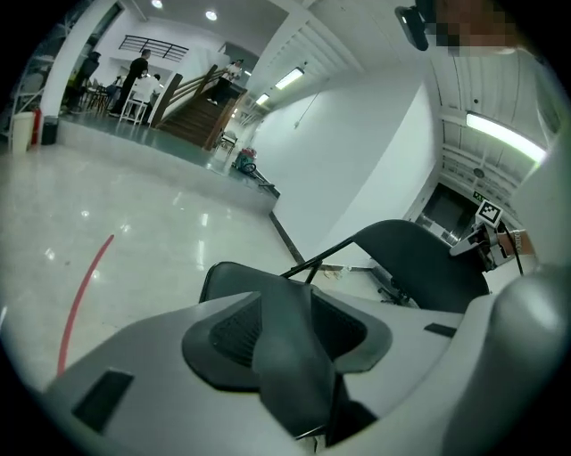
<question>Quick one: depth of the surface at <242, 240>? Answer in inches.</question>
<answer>45</answer>
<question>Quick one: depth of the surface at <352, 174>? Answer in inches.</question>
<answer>43</answer>
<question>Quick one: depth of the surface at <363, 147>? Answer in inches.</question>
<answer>41</answer>
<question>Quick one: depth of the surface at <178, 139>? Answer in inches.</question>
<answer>78</answer>
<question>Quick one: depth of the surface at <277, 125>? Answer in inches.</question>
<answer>123</answer>
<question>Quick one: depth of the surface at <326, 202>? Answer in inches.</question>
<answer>49</answer>
